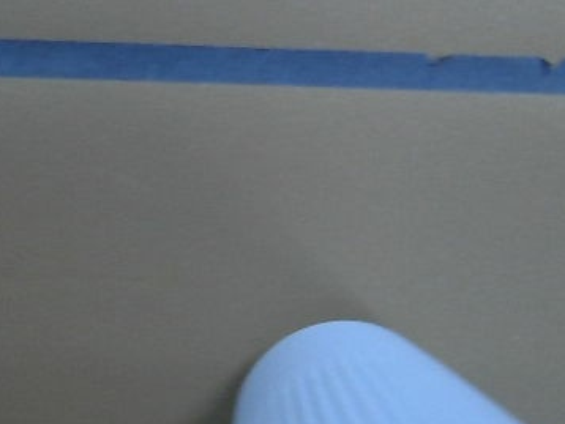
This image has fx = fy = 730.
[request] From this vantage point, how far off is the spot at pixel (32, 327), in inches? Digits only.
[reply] 7.8
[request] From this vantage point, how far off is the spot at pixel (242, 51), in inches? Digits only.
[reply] 7.9
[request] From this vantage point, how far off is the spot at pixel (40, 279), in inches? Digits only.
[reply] 7.8
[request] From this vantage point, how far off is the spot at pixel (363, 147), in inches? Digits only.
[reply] 8.1
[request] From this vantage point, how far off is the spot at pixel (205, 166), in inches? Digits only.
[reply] 7.9
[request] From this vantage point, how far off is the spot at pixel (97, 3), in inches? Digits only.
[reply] 7.8
